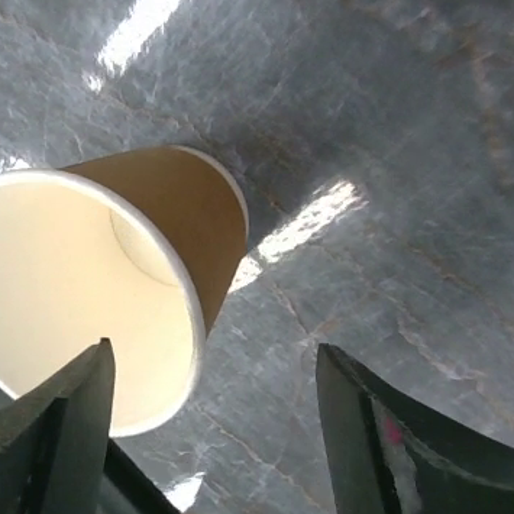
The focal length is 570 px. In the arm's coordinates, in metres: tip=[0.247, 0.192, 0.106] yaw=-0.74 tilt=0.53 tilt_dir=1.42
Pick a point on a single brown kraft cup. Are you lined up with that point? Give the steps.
Single brown kraft cup: pixel (110, 294)
Where the gripper would land: (290, 235)
Offset right in the image ≈ -0.068 m
Offset up in the image ≈ -0.023 m
Image right, in the arm's axes = (cos(yaw), sin(yaw)) = (cos(-0.74), sin(-0.74)) = (0.738, -0.674)
Image up, in the arm's axes = (-sin(yaw), cos(yaw)) = (0.674, 0.738)
Move = offset right × image right + offset up × image up = -0.068 × (0.738, -0.674) + (-0.023) × (0.674, 0.738) = (-0.066, 0.029) m
Goal = tip + move = (0.247, 0.192) + (-0.066, 0.029) = (0.181, 0.221) m
Length of the move = √((-0.066)² + 0.029²) = 0.072 m
Lined up (within 0.02 m)? 0.072 ≥ 0.02, so no
